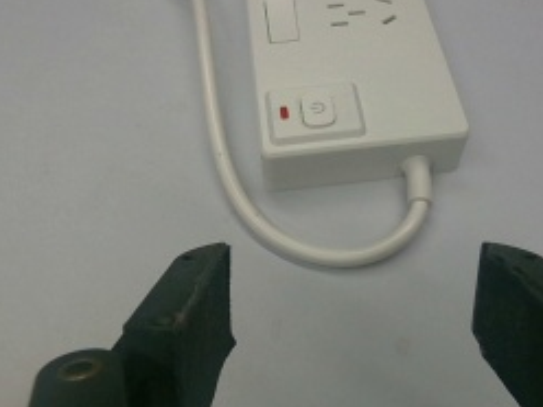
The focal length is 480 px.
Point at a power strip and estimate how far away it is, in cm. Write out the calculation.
Location: (357, 99)
Edges: (258, 89), (447, 70)
Apparent size = sqrt((447 - 258)^2 + (89 - 70)^2) = 190 px
True size: about 8.3 cm
Depth = focal length * true size / apparent size = 480 * 8.3 / 190 = 21.0 cm
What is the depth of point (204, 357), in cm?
8.1
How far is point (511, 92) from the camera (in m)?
0.232
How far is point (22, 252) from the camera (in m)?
0.196
